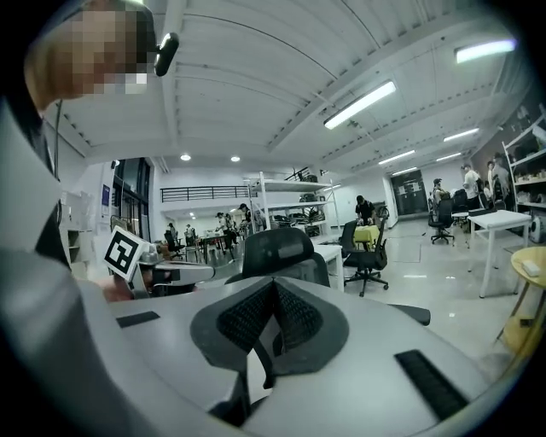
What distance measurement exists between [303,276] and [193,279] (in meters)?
0.568

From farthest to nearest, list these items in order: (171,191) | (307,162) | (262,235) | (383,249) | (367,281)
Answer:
(171,191) > (307,162) > (367,281) > (383,249) > (262,235)

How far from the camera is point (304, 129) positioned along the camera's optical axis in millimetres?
2435

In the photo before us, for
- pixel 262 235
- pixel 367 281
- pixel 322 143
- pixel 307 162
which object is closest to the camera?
pixel 262 235

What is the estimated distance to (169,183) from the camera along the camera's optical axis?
245.82 inches

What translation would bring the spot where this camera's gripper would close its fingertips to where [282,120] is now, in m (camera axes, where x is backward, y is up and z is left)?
(-2.024, 1.842, -0.194)

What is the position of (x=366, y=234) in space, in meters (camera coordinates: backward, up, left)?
(-2.677, -0.471, -2.242)

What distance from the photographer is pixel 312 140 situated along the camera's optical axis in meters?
2.883

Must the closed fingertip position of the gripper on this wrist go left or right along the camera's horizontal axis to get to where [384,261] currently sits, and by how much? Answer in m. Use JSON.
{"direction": "right", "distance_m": 1.523}

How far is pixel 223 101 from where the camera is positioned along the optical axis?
4.851ft

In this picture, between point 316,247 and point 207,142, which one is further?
point 207,142

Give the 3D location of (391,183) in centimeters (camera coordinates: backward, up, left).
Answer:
(-502.9, 154.5, -593.3)

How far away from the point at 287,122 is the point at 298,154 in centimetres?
140.1

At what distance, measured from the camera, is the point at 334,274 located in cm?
227.7

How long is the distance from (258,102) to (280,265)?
227.5cm

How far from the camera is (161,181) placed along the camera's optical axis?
19.774ft

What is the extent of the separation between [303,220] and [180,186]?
7470 millimetres

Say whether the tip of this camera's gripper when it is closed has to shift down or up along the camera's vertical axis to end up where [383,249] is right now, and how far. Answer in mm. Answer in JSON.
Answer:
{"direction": "down", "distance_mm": 432}

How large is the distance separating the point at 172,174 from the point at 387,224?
463.99 inches

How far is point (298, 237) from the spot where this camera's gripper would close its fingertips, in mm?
540

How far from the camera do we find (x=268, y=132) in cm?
245.1

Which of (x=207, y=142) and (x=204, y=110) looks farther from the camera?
(x=207, y=142)

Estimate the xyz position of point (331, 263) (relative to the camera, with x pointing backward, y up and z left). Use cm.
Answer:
(-273.4, -113.0, -135.7)

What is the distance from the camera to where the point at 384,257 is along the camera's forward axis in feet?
4.579

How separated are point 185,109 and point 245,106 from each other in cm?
94.6

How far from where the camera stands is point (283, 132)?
2.392 meters

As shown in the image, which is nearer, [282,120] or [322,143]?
[282,120]
